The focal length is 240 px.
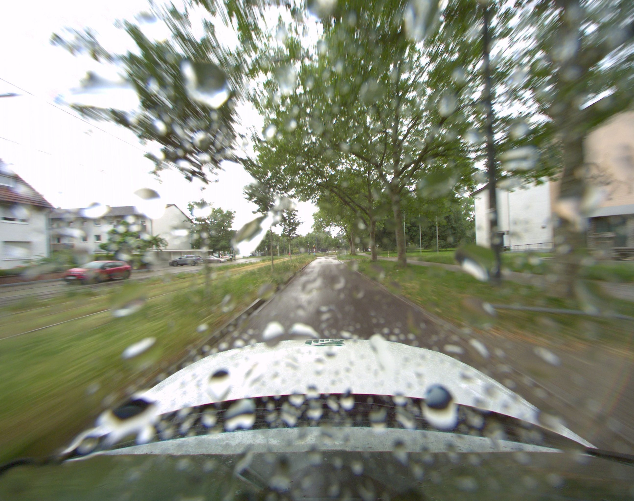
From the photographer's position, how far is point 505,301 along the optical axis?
5.41 meters

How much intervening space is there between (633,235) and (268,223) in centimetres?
3430

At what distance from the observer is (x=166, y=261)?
3651 centimetres

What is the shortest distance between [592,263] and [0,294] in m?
29.8

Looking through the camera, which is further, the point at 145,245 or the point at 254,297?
the point at 145,245

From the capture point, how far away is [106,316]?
639cm

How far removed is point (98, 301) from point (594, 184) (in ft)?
133

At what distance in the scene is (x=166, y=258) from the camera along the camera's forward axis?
36519mm

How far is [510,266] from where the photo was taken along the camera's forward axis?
42.1 ft

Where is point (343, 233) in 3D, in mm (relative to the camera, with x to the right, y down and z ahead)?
(4939, -3362, 53187)

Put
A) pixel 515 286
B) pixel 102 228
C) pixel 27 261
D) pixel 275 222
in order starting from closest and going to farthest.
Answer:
1. pixel 515 286
2. pixel 275 222
3. pixel 27 261
4. pixel 102 228

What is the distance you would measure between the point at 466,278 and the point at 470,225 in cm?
8349

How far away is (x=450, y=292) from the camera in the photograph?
23.9 feet

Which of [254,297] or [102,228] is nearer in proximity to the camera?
[254,297]

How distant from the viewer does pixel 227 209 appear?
55.5 metres

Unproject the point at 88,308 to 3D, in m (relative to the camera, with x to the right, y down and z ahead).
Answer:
(-7.54, 1.90, 7.67)

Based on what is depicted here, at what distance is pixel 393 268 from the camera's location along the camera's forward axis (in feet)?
48.6

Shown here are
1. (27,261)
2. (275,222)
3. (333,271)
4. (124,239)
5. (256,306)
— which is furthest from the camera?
(124,239)

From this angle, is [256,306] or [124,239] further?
[124,239]

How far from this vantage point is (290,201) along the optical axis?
13804 mm

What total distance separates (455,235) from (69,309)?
1918 inches

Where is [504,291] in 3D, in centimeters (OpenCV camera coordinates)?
(501, 116, 651)

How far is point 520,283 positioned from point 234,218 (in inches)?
2105
